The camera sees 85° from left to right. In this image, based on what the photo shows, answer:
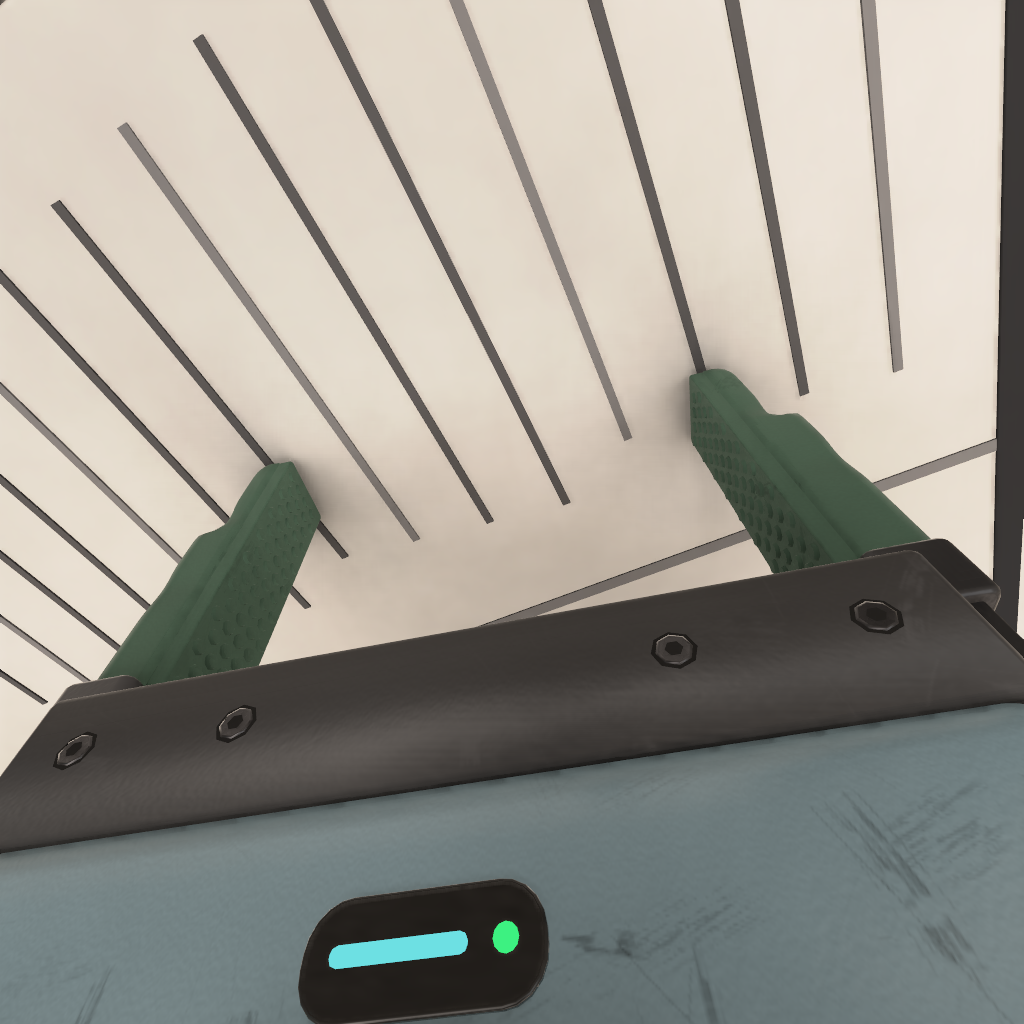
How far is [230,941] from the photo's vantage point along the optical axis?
4.5 centimetres

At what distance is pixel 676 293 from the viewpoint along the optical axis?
130mm

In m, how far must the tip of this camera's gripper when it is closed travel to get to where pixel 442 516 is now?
0.027

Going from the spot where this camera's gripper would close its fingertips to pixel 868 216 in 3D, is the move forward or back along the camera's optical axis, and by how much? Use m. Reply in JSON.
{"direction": "back", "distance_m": 0.029}

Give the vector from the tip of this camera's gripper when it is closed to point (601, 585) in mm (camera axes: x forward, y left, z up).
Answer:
(28, -35, -41)

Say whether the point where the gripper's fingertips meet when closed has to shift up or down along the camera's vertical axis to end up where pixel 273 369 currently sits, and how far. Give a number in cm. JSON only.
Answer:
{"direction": "up", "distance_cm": 1.9}

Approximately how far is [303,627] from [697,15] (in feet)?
0.618

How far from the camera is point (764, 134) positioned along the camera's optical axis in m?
0.114

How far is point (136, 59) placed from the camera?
105 mm

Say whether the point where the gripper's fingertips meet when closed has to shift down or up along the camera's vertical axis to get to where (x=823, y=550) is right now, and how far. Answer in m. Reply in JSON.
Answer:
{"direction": "down", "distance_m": 0.023}

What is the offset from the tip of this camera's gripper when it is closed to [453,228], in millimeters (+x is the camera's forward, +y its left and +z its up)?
(-30, 7, 46)

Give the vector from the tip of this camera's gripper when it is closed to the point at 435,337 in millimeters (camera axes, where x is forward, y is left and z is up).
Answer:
(-17, 13, 26)

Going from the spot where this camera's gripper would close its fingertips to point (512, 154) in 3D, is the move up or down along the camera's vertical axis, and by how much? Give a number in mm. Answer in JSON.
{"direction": "up", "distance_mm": 57}

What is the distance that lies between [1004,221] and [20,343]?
0.230 meters

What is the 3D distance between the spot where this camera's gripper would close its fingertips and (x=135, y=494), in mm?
102

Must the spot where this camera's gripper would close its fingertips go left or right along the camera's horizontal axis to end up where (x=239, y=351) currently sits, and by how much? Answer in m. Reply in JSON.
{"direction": "left", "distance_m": 0.061}

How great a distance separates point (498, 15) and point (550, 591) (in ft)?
0.468

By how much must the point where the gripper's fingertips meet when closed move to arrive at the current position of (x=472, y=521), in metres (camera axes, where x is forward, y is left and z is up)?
(0.013, 0.006, -0.020)

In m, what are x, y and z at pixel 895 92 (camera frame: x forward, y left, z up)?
(0.110, -0.077, 0.084)

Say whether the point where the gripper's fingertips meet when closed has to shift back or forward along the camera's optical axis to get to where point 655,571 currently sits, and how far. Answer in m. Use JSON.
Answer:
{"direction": "forward", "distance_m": 0.025}
